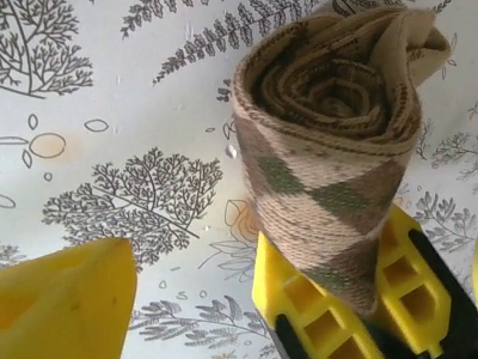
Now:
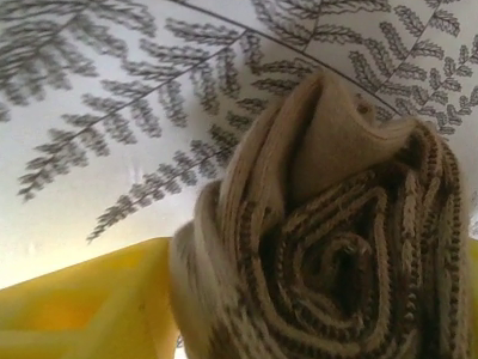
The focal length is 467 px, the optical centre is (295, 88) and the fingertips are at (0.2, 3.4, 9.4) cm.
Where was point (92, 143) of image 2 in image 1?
[168, 0]
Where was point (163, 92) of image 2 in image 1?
out of view
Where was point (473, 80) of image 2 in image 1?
[416, 6]
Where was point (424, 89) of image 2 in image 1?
[381, 5]
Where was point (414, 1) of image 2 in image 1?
out of view
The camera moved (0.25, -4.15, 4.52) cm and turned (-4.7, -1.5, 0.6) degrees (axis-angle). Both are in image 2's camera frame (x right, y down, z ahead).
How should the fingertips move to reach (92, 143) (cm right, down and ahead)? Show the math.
In image 1: (168, 0)
Lens distortion: small
Without the rotation = (168, 0) rotated by (4.7, 1.5, -0.6) degrees = (178, -38)
Disparity in y = -38 - 143 = -181 px
Pixels from centre = -38 - 88 = -126 px
Depth = (focal length * move down - pixels from centre * move ahead) / disparity = (467 * (-4.15) - (-126) * 4.52) / (-181) = (-1938.05 - (-569.52)) / (-181) = -1368.53 / (-181) = 7.6 cm
Right of the camera = (x - centre x) * depth / focal length = (92 - 295) * 7.6 / 467 = -3.3 cm
Down from the camera = (y - centre y) * depth / focal length = (143 - 88) * 7.6 / 467 = 0.9 cm
From the fingertips = (right, down, depth) - fingertips = (-3.3, 0.9, 7.6) - (0.2, 3.4, 9.4) = (-3.5, -2.5, -1.8) cm
Between the fingers? no
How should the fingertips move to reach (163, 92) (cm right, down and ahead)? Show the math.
In image 1: out of view, so can't triangulate
Depth ~ 7.5 cm
Right of the camera = (x - centre x) * depth / focal length = (163 - 295) * 7.5 / 467 = -2.1 cm
Down from the camera = (y - centre y) * depth / focal length = (92 - 88) * 7.5 / 467 = 0.1 cm
From the fingertips = (right, down, depth) - fingertips = (-2.1, 0.1, 7.5) - (0.2, 3.4, 9.4) = (-2.3, -3.3, -1.9) cm
Between the fingers? no
